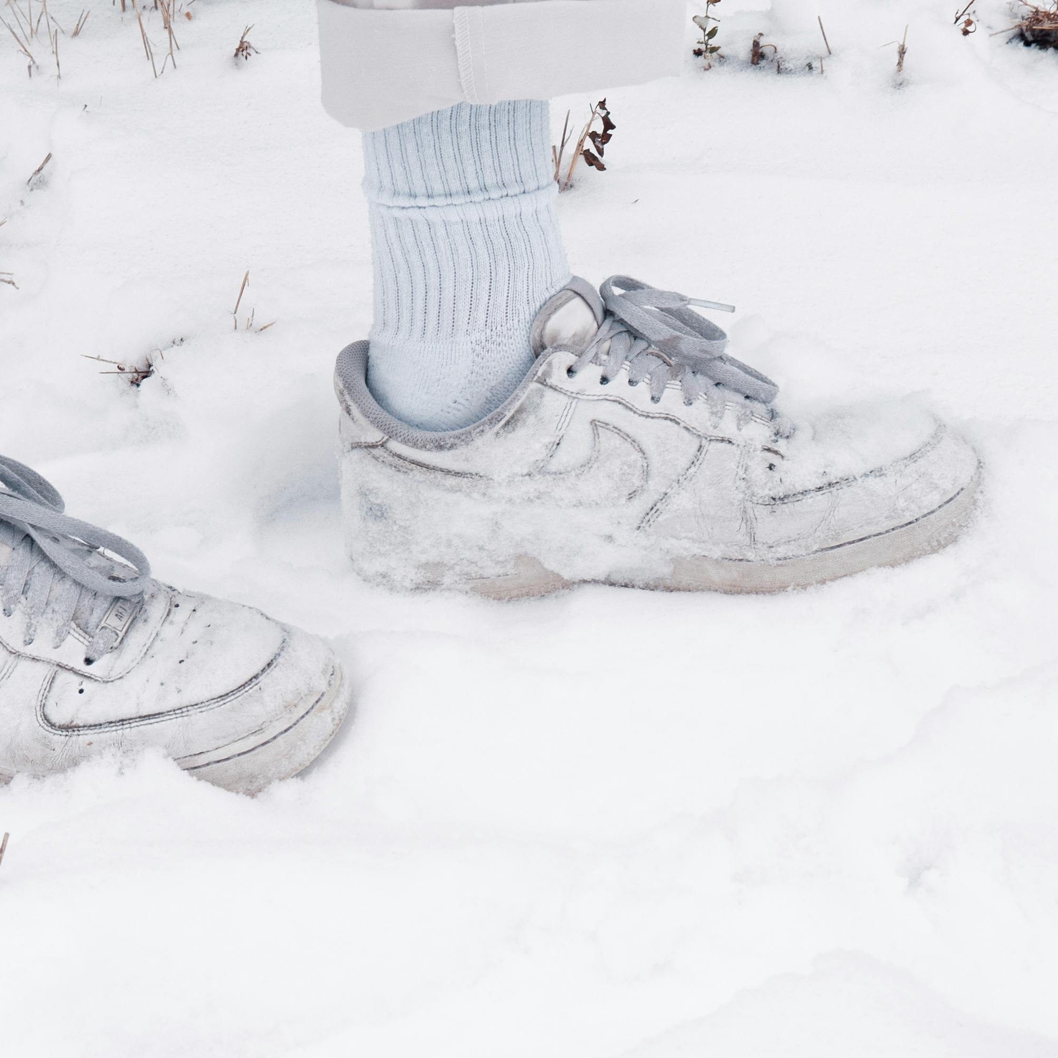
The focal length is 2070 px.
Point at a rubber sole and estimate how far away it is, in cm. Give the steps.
Pixel: (719, 567)
Edges: (368, 577), (957, 538)
Size in the image = √((957 - 368)² + (577 - 538)²) = 590 px
Physical size ≈ 27.4 cm
Distance = focal length × physical size / size in the image = 2070 × 27.4 / 590 = 96.1 cm
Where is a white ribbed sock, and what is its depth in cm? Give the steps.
Pixel: (458, 256)
Edges: (436, 426), (480, 107)
Size in the image = √((480 - 436)² + (426 - 107)²) = 322 px
Physical size ≈ 14.5 cm
Distance = focal length × physical size / size in the image = 2070 × 14.5 / 322 = 93.2 cm
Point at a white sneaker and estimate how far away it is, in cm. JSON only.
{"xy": [20, 641], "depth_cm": 87.7}
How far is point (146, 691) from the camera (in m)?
0.872
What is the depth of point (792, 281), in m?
1.153
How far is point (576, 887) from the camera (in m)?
0.796
